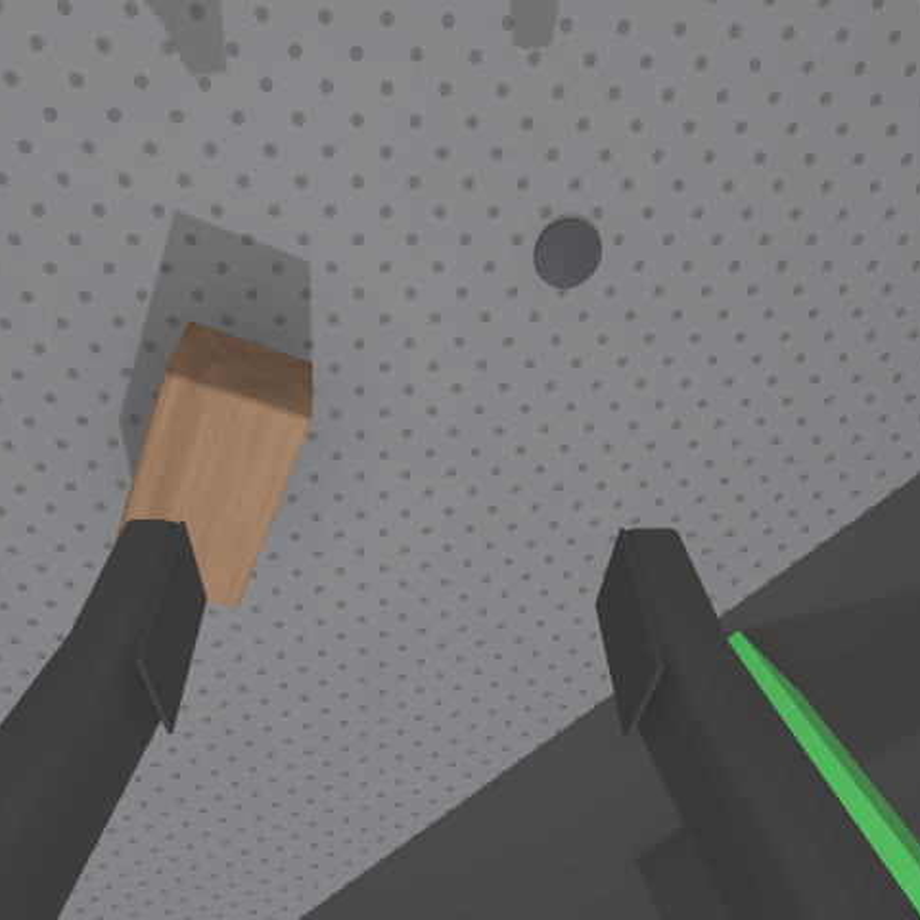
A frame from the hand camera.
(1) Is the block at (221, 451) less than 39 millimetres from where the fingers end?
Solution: no
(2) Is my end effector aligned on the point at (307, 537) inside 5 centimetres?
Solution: no
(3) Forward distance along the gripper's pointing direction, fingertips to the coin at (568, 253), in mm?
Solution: 124
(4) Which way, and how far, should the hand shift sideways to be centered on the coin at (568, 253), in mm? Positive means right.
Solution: 48
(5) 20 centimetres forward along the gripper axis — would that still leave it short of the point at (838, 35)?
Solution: no
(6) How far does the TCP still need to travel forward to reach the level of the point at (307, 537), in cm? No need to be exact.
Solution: 9
